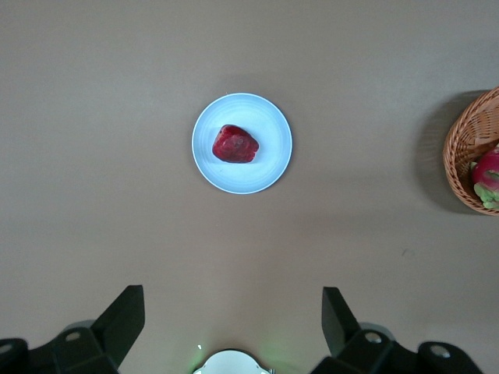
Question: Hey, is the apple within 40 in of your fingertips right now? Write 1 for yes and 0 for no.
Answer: 1

